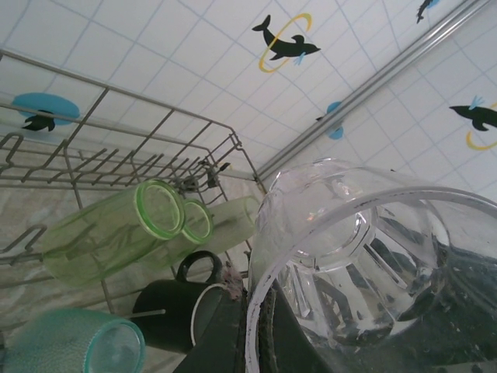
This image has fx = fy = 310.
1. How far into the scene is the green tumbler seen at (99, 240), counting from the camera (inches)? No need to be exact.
11
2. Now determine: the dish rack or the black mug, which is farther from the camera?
dish rack
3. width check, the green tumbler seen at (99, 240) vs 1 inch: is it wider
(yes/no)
Yes
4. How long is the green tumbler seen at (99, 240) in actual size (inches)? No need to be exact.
6
